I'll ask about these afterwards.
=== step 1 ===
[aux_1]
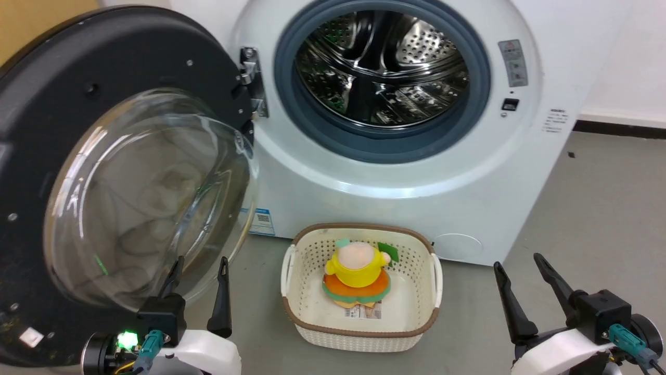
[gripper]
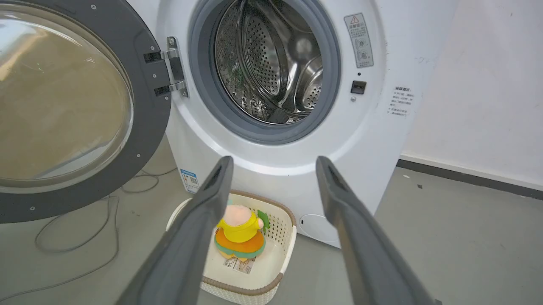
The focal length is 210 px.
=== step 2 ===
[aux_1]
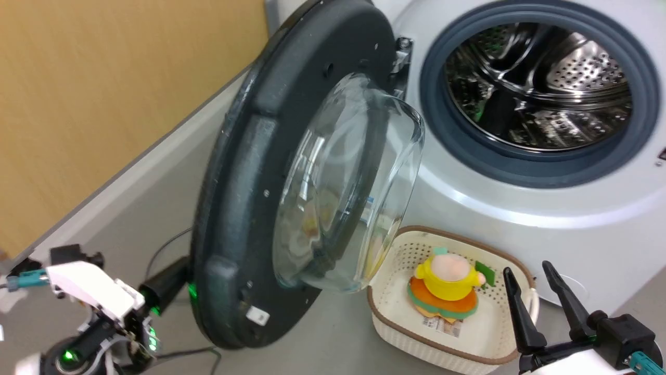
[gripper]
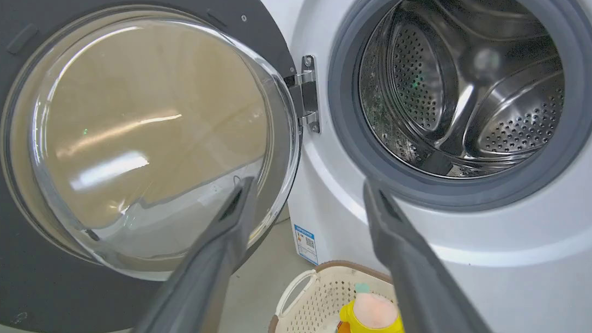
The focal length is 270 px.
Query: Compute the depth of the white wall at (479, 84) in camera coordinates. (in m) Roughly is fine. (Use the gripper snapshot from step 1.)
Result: about 0.65 m
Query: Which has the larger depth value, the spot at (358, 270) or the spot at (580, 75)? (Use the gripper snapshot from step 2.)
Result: the spot at (358, 270)
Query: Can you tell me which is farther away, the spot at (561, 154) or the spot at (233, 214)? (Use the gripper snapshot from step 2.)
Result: the spot at (561, 154)
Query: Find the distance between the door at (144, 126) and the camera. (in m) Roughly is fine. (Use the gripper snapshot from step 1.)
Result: about 0.47 m
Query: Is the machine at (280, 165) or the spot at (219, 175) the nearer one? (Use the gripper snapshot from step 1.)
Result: the spot at (219, 175)
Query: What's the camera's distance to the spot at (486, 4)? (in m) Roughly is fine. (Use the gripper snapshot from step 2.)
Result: about 0.53 m
